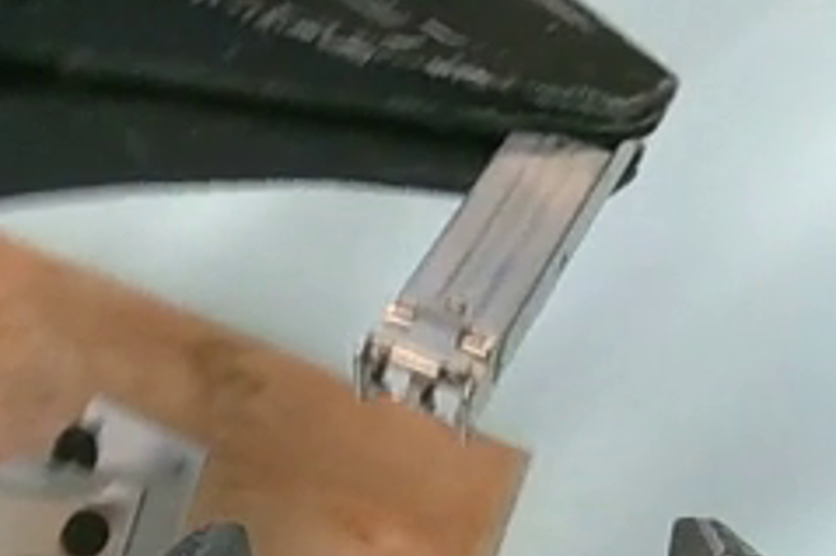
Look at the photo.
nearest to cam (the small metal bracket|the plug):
the plug
